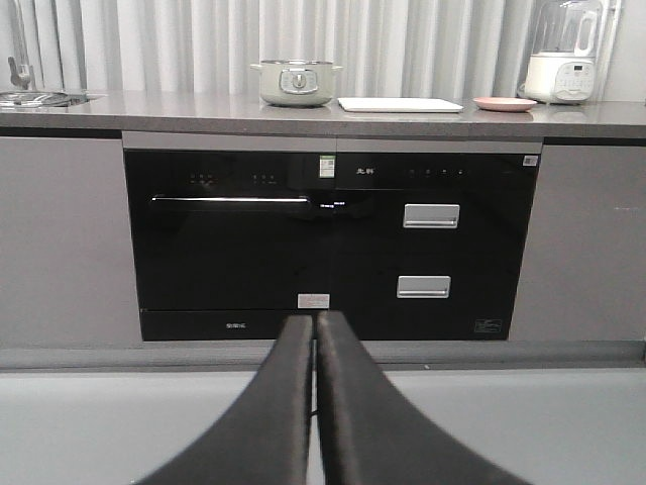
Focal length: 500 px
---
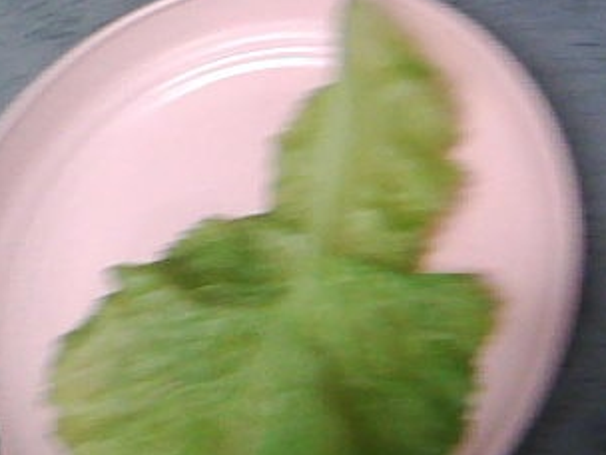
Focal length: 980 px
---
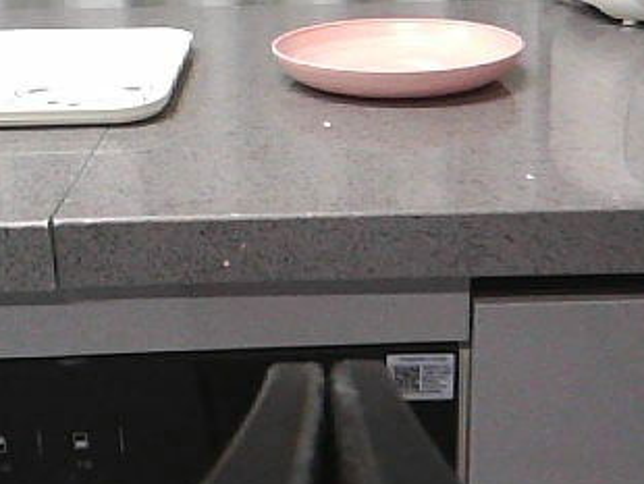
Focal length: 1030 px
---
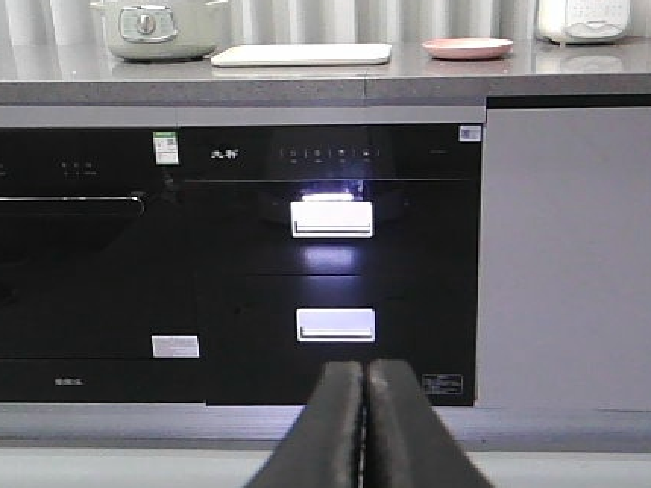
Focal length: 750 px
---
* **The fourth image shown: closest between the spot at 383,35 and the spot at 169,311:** spot at 169,311
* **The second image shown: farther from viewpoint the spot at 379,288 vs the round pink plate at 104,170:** round pink plate at 104,170
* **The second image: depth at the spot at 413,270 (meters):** 0.29
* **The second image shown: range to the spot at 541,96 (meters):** 0.32
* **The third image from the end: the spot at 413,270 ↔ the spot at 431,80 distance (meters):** 0.06
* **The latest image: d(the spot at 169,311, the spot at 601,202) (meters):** 0.91
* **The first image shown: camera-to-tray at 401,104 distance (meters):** 1.67
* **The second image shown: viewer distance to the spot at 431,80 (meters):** 0.30
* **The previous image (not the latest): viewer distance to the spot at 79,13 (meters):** 1.12
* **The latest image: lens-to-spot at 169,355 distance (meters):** 1.66
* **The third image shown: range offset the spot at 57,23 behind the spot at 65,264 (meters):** 0.49
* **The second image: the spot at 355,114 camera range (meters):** 0.29
